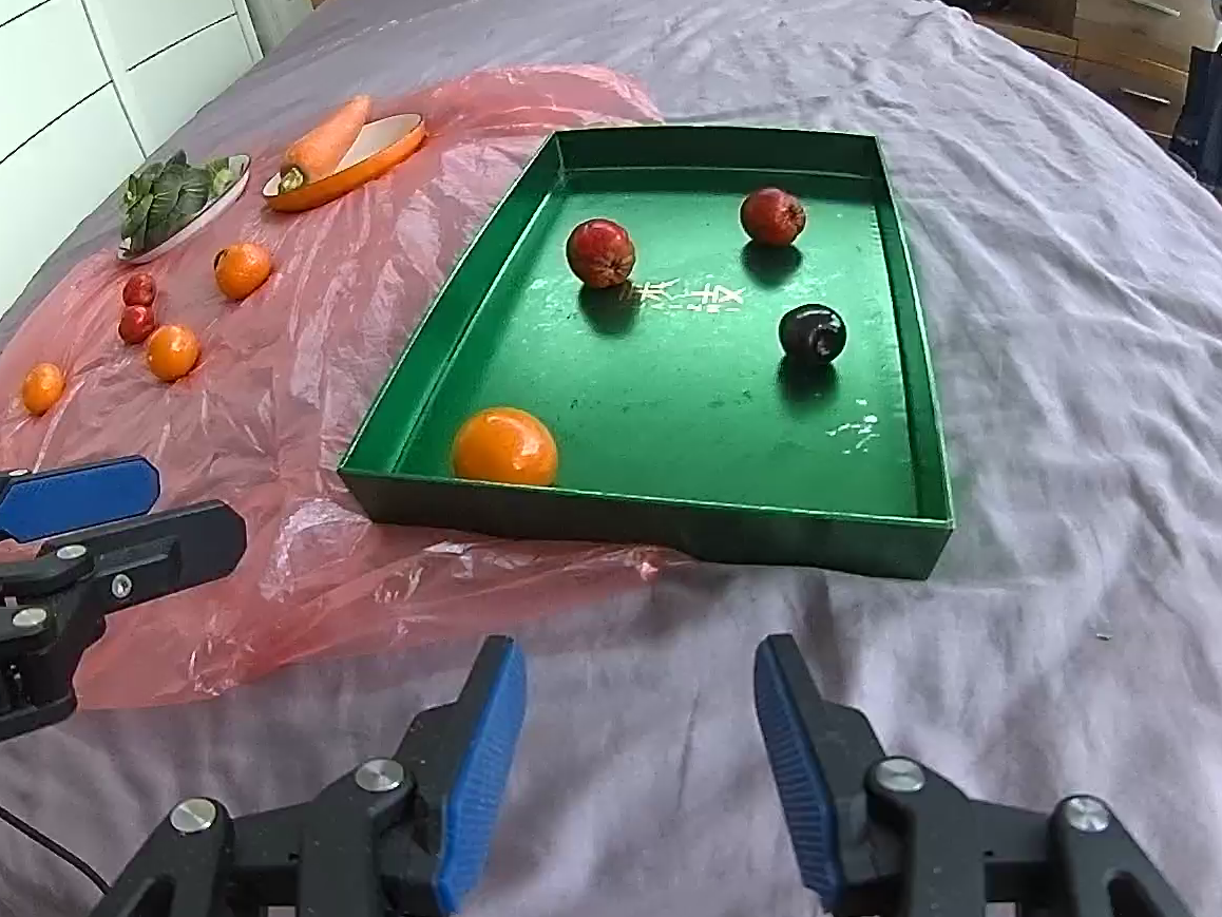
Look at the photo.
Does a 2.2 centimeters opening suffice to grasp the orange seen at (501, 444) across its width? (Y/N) N.
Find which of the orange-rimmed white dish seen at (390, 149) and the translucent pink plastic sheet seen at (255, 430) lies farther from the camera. orange-rimmed white dish
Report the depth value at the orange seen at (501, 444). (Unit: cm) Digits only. 23.0
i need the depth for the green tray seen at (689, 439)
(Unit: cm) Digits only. 25.9
